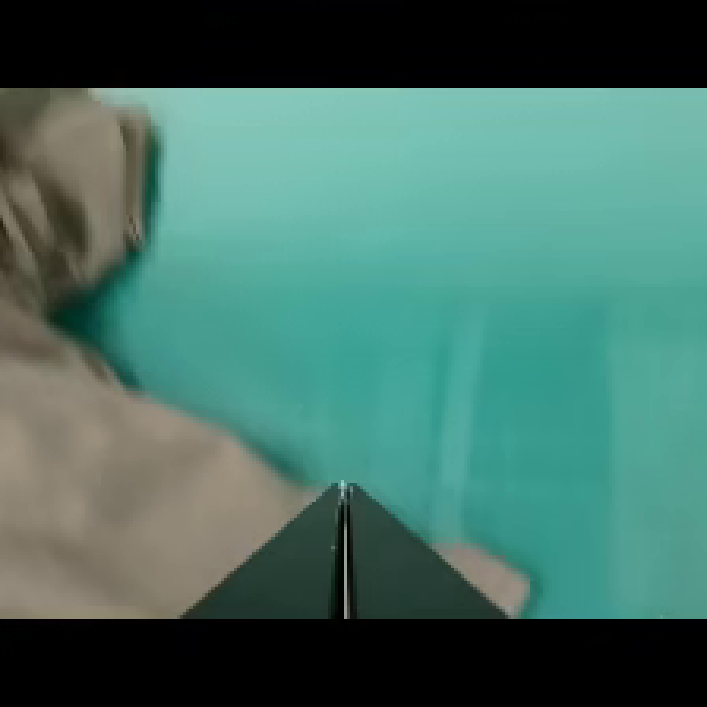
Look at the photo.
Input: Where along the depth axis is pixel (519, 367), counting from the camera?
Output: It's 40.0 centimetres away.
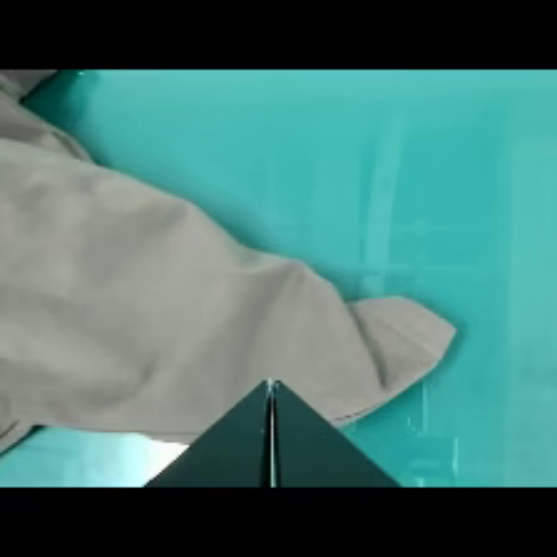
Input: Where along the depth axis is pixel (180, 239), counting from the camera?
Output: It's 35.8 centimetres away.
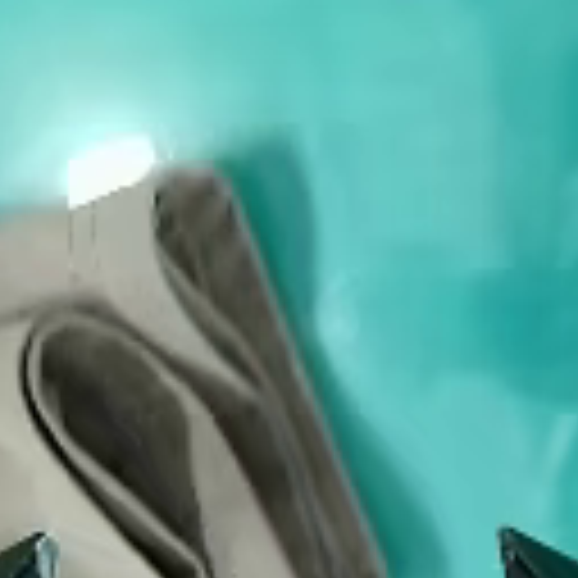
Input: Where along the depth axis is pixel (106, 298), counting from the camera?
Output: It's 25.6 centimetres away.
